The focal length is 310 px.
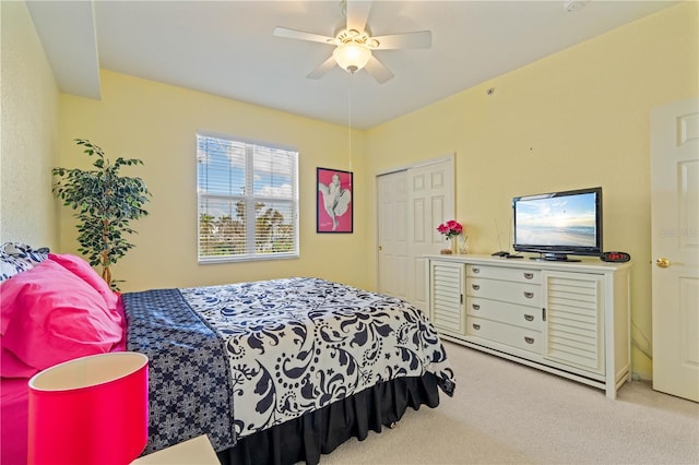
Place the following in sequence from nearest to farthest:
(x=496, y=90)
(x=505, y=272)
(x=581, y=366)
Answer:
1. (x=581, y=366)
2. (x=505, y=272)
3. (x=496, y=90)

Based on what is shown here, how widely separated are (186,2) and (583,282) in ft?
11.5

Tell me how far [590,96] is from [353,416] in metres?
3.13

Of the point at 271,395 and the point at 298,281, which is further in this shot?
the point at 298,281

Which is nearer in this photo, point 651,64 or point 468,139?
point 651,64

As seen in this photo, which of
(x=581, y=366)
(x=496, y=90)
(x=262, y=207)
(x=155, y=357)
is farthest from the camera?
(x=262, y=207)

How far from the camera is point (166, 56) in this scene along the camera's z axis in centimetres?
288

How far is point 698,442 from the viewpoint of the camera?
171cm

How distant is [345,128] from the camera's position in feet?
16.0

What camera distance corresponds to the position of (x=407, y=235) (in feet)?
14.5

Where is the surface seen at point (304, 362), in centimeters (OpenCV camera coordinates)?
(-22, 65, 156)

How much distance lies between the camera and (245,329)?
1.57m

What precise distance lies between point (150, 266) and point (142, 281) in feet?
0.52

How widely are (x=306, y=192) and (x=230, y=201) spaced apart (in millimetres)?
1042

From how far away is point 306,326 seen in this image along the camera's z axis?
1.64 metres

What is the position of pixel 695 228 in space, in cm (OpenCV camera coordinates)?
(233, -3, 212)

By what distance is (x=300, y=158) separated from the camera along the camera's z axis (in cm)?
443

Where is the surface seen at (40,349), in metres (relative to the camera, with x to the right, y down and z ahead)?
(-1.00, 0.38, 1.01)

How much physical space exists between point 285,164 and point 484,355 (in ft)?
10.9

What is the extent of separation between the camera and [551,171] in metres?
2.94

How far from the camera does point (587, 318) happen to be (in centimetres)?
229

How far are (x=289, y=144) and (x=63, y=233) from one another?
261 cm

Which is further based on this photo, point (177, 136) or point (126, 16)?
point (177, 136)
